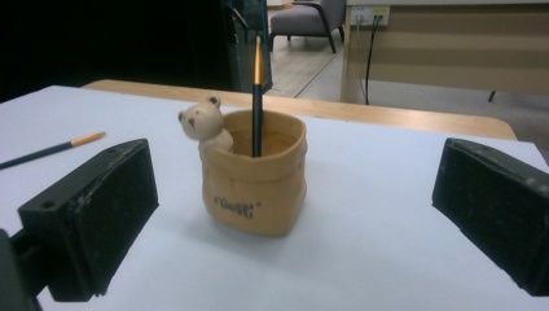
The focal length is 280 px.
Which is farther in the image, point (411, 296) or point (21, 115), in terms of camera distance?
point (21, 115)

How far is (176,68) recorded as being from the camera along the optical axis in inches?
58.50

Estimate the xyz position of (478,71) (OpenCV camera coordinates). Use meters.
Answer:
(0.921, -0.377, 1.259)

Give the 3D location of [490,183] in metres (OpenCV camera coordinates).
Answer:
(0.052, 0.007, 0.067)

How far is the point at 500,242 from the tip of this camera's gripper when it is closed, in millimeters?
66

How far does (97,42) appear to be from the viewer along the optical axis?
1301mm

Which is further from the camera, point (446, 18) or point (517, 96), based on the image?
point (517, 96)

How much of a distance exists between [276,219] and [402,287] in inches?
3.63

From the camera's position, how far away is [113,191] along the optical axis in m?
0.069

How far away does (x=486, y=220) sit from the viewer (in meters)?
0.071

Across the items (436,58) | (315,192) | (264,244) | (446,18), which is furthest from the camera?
(436,58)

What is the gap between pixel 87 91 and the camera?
537 millimetres

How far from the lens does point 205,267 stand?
20.0 centimetres

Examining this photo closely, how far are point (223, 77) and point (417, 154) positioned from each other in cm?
140.2

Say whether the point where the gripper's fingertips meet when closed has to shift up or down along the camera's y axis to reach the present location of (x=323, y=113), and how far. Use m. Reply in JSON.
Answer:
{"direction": "up", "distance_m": 0.072}

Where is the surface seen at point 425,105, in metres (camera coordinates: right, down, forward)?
(1.055, -0.347, 1.954)

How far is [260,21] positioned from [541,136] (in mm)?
1786

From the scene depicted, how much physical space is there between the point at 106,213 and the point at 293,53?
3554 mm

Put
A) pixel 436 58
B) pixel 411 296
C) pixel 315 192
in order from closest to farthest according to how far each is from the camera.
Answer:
pixel 411 296 → pixel 315 192 → pixel 436 58

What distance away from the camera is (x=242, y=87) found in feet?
5.802

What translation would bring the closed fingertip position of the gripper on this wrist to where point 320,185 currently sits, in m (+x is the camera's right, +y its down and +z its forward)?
(0.035, 0.022, 0.155)

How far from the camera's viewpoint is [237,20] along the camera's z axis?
1.514m

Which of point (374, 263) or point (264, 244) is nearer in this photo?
point (374, 263)

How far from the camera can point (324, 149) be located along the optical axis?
31.7cm

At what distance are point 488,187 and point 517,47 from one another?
1.520 meters

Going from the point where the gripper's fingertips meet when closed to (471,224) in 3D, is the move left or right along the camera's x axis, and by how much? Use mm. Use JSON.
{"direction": "right", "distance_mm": 45}

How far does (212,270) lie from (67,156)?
26.7 cm
